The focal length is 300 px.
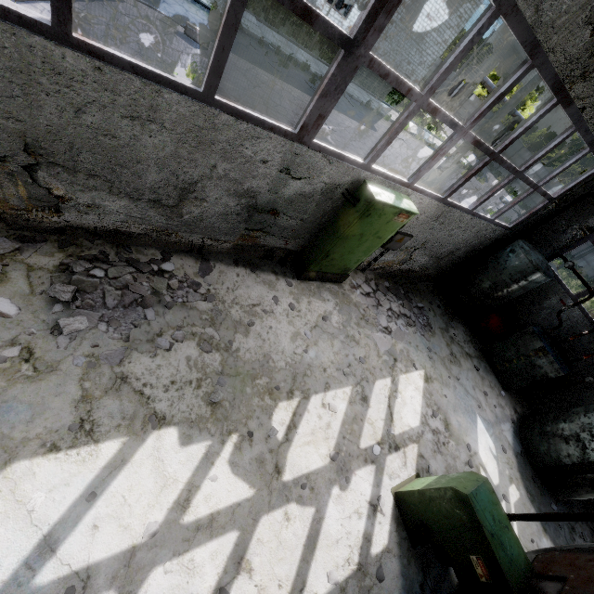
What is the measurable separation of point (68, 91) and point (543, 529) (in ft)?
37.2

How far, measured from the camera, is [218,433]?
13.5 feet

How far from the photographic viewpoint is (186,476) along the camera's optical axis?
3672 mm

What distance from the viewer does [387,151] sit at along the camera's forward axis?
649 inches

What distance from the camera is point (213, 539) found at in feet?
11.5

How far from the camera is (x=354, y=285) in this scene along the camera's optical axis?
7.76 meters

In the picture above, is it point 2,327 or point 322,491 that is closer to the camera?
point 2,327

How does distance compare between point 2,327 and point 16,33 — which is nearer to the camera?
point 16,33

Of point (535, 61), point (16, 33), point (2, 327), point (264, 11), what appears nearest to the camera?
point (16, 33)

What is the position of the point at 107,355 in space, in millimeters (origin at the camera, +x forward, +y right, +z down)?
(3904, -2495, 763)

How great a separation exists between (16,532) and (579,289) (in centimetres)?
3457

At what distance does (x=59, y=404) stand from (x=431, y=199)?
23.5 feet

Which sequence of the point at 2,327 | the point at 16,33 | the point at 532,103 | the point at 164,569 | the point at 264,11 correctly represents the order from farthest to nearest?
the point at 532,103, the point at 264,11, the point at 2,327, the point at 164,569, the point at 16,33

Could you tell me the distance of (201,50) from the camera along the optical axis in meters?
10.6

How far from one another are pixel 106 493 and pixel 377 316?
6.21 meters

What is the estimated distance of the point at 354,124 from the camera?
15781mm

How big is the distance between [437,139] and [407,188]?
27377 millimetres

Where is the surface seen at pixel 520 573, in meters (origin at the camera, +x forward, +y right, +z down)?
(3.97, 2.99, 3.69)

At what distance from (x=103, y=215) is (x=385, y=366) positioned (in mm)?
6074

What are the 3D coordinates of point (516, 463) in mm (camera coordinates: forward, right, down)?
(7477, 5526, 4194)

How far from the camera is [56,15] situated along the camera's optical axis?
2.51 m

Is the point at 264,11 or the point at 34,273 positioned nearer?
the point at 34,273

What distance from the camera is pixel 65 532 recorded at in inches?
115
